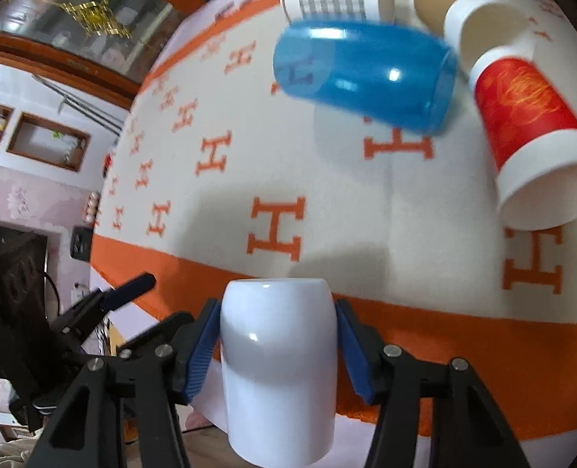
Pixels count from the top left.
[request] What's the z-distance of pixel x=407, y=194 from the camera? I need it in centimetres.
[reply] 12.8 cm
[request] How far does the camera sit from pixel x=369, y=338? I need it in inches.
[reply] 3.4 in
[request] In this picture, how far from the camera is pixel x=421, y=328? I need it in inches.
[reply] 4.3 in
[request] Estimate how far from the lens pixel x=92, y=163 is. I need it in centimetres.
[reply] 117.0 cm
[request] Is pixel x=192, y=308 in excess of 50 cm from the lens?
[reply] No
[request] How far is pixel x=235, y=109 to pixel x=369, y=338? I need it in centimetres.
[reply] 23.5 cm
